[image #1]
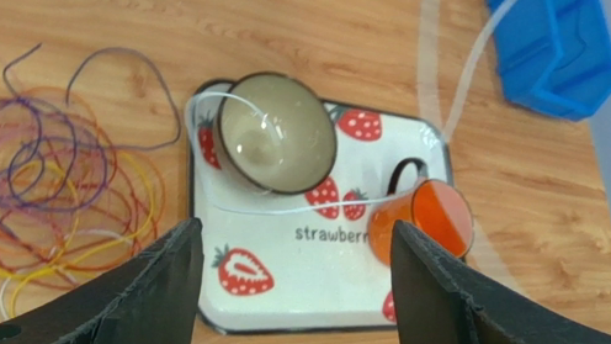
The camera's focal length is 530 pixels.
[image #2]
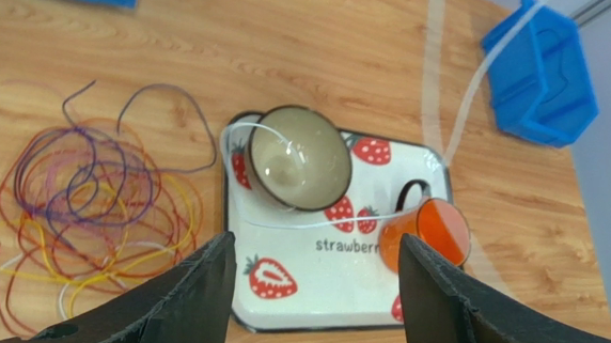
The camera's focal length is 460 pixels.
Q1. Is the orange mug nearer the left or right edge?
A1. Right.

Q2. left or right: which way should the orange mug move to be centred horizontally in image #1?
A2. Left.

